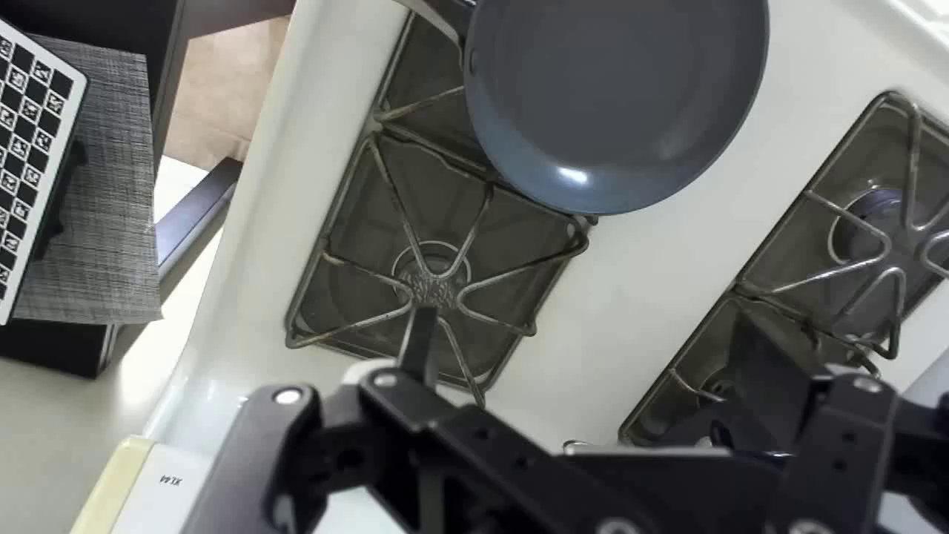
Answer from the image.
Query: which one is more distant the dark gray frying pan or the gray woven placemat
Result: The gray woven placemat
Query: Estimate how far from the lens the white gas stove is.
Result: 57.3 cm
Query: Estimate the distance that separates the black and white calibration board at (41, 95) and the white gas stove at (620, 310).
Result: 59.7 cm
